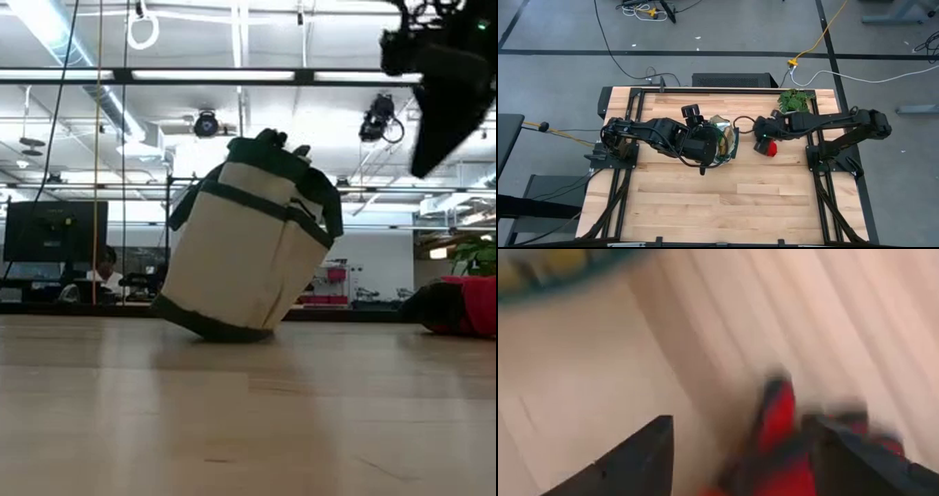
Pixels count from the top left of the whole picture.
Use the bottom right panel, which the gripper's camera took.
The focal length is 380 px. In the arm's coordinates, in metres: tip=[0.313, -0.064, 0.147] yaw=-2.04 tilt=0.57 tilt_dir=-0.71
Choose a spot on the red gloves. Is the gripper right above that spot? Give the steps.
Red gloves: at (776, 475)
Going straight down, the gripper lands at: (687, 432)
Error right in the image ≈ 0.046 m
Error up in the image ≈ -0.024 m
Image right, in the arm's axes = (cos(yaw), sin(yaw)) = (cos(-2.04), sin(-2.04)) = (-0.452, -0.892)
Image up, in the arm's axes = (-sin(yaw), cos(yaw)) = (0.892, -0.452)
Move = error right × image right + error up × image up = 0.046 × (-0.452, -0.892) + (-0.024) × (0.892, -0.452) = (-0.042, -0.030) m
New position = tip + move = (0.313, -0.064) + (-0.042, -0.030) = (0.271, -0.094) m
Length of the move = √((-0.042)² + (-0.030)²) = 0.052 m
Lined up (within 0.02 m)? 0.052 ≥ 0.02, so no
